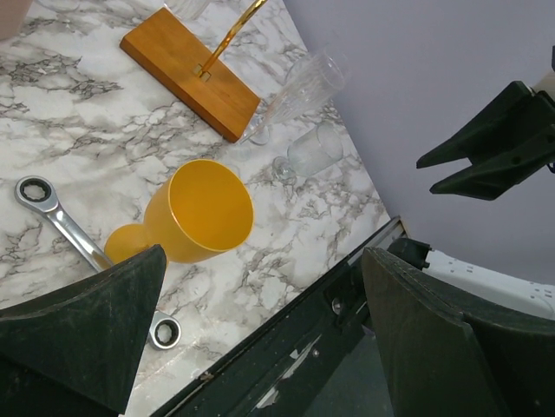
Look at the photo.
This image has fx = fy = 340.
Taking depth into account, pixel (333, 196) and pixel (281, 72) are 11.7 inches apart.
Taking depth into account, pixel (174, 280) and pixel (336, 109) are 26.0 inches apart.
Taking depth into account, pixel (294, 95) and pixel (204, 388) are 15.1 inches apart.
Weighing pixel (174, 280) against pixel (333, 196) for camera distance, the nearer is pixel (174, 280).
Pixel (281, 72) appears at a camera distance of 29.5 inches.
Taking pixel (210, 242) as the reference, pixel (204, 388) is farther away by 2.7 inches.
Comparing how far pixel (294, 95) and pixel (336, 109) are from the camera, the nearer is pixel (294, 95).
